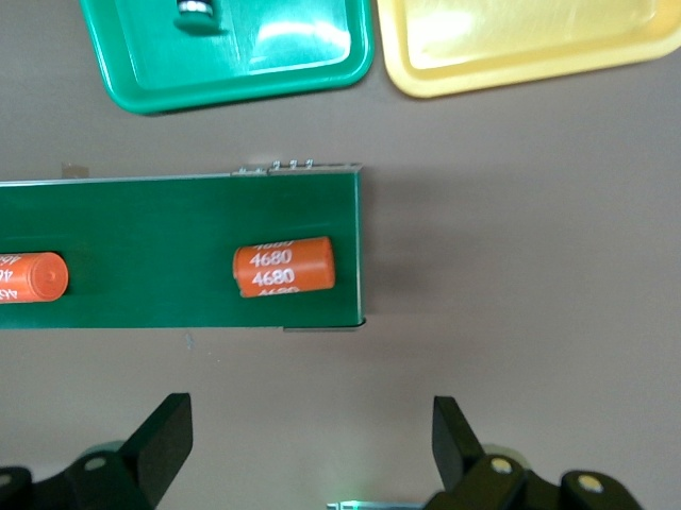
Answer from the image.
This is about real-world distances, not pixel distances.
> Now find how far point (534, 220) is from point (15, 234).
513 mm
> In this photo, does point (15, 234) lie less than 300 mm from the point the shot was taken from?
no
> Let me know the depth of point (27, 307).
412 mm
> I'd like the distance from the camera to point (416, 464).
554 mm
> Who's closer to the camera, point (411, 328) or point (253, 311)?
point (253, 311)
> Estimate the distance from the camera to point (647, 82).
380 mm
